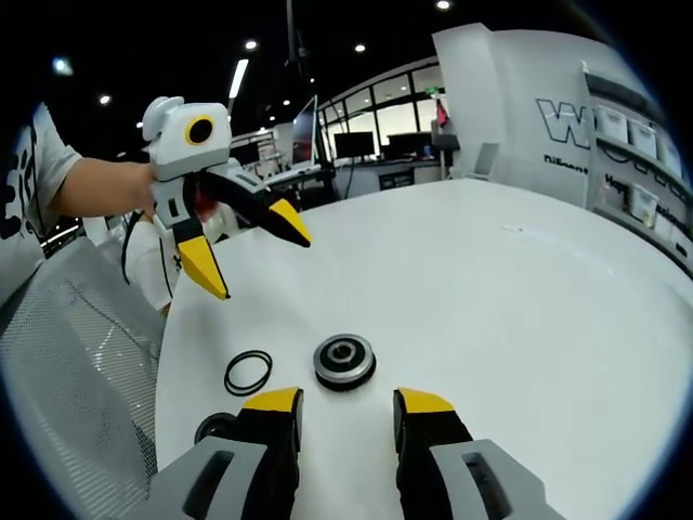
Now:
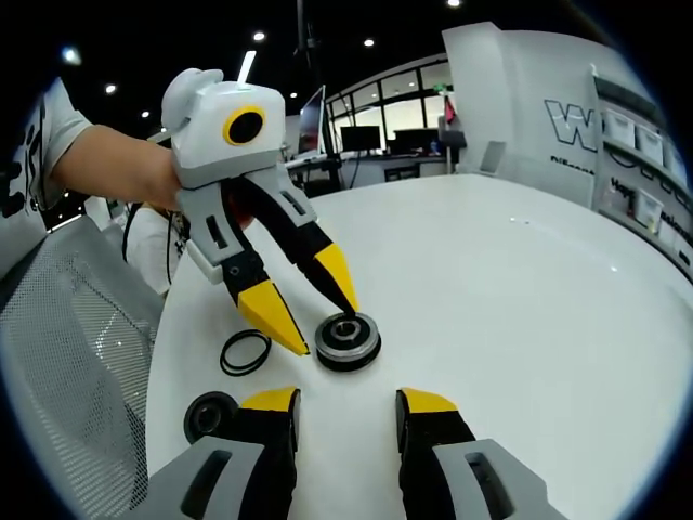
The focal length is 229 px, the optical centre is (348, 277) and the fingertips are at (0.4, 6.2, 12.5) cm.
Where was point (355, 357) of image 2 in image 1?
[351, 378]
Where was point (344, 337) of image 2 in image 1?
[341, 360]
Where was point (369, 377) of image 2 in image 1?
[366, 395]
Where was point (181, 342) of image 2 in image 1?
[185, 360]
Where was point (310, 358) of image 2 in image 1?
[310, 378]
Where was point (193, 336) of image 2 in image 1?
[196, 355]
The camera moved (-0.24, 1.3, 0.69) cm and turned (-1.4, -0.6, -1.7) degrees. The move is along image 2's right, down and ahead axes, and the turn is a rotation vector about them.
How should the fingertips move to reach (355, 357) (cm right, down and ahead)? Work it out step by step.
Same point in image 1: (351, 378)
Lens distortion: too large to triangulate
Estimated depth ≈ 13.0 cm
Right of the camera ≈ 0.4 cm
Down from the camera ≈ 4.7 cm
From the fingertips = (right, down, depth) − fingertips = (0.4, 4.7, 13.0) − (0.4, 6.2, 12.5) = (0.0, -1.5, 0.5) cm
Would closing now pinch that exact spot? maybe
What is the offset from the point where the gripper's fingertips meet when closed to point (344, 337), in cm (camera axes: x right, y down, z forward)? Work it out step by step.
Same point in image 1: (341, 360)
Lens distortion: too large to triangulate
Estimated depth ≈ 13.9 cm
Right of the camera = (x − centre x) × depth / focal length = (344 − 348) × 13.9 / 229 = -0.2 cm
Down from the camera = (y − centre y) × depth / focal length = (337 − 277) × 13.9 / 229 = 3.6 cm
From the fingertips = (right, down, depth) − fingertips = (-0.2, 3.6, 13.9) − (0.4, 6.2, 12.5) = (-0.6, -2.6, 1.4) cm
Would closing now pinch that exact spot? no
